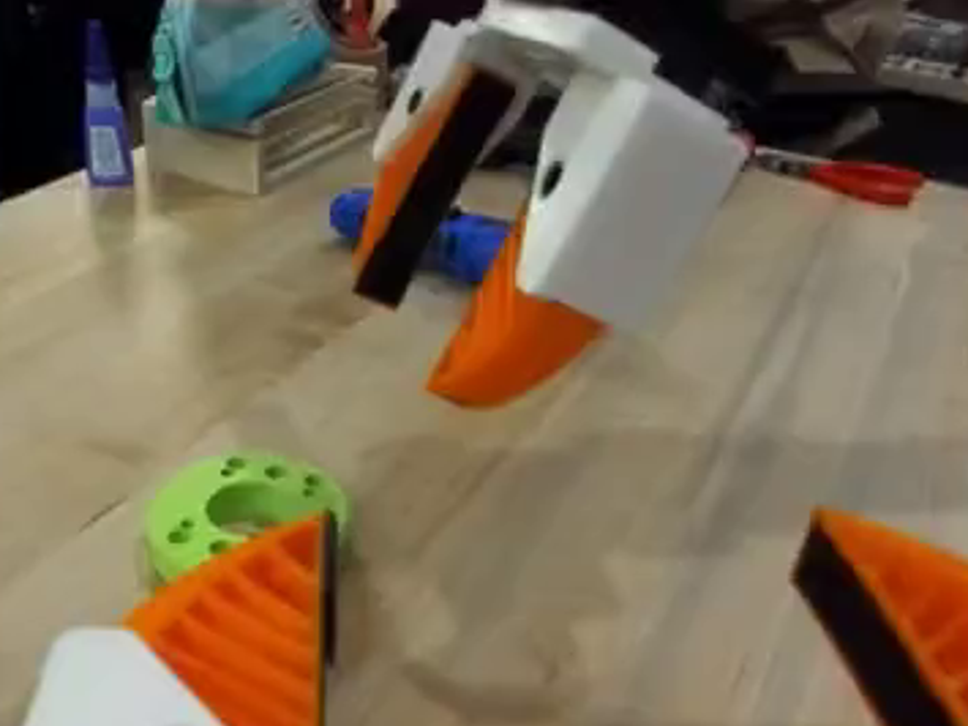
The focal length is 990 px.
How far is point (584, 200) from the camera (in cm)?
23.7
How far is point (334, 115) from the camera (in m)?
0.849
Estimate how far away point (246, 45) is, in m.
0.747
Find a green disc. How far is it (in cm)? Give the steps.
Location: (238, 492)
Opposite edges: (144, 530), (338, 483)
Size in the image = sqrt((338 - 144)**2 + (530 - 483)**2) = 200 px
Physical size ~ 8.7 cm
Depth = focal length * physical size / size in the image = 990 * 8.7 / 200 = 43.1 cm
